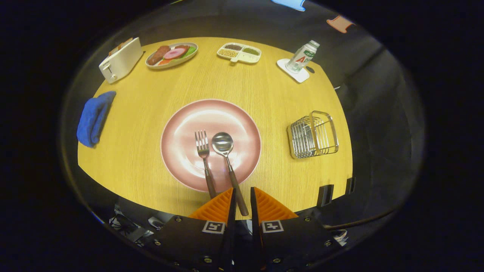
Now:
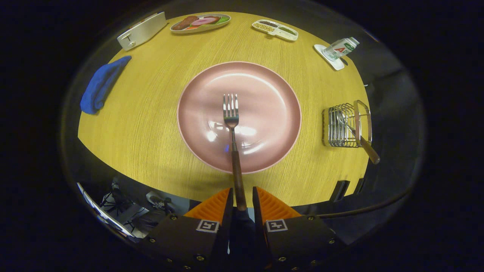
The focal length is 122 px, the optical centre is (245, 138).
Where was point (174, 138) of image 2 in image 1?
[162, 168]
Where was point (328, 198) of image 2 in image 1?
[314, 204]
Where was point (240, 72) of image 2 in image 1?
[205, 109]
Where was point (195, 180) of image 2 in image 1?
[184, 200]
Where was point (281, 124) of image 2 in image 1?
[245, 148]
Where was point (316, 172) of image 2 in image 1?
[291, 184]
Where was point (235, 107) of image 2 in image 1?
[205, 142]
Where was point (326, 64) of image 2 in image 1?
[289, 79]
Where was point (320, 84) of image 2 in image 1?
[282, 103]
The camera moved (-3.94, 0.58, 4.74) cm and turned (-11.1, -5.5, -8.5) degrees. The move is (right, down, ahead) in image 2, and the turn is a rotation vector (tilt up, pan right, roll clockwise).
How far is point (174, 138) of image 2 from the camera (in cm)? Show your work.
In image 1: (162, 168)
Lens distortion: too large to triangulate
Depth ≈ 18.8 cm
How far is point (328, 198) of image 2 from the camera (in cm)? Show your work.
In image 1: (314, 204)
Lens distortion: too large to triangulate
Depth ≈ 25.8 cm
